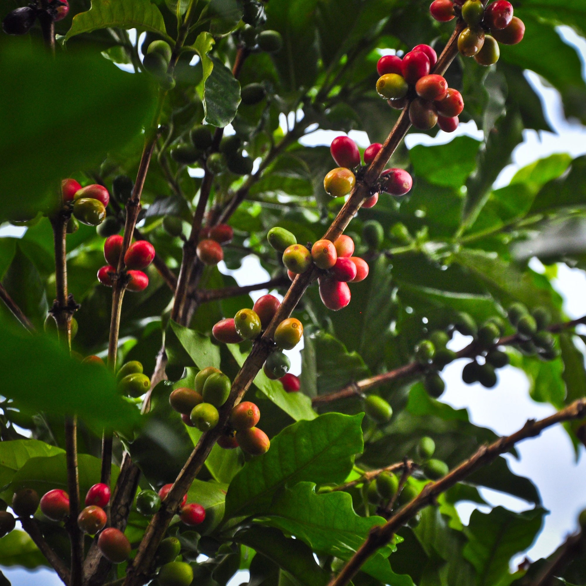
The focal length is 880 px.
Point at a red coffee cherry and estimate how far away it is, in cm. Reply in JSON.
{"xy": [266, 308], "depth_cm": 40.0}
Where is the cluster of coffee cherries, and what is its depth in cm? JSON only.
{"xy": [208, 414], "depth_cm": 36.8}
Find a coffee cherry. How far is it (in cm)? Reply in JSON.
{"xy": [216, 389], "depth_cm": 37.8}
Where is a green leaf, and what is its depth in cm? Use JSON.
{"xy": [297, 461], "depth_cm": 40.7}
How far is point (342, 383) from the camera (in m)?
0.51
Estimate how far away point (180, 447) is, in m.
0.41
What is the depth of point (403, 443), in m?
0.52
